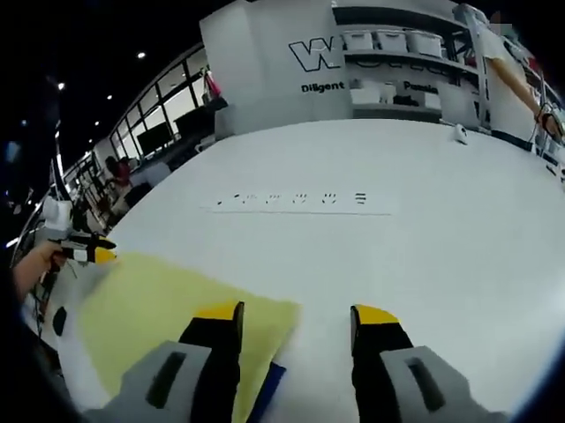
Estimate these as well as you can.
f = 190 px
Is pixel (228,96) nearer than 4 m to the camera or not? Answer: yes
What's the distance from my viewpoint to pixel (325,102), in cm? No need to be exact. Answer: 195 cm
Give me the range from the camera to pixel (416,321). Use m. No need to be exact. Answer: 0.10 m
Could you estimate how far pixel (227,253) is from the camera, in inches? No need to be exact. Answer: 8 in
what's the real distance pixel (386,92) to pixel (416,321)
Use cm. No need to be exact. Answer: 190 cm
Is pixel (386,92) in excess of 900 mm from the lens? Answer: yes
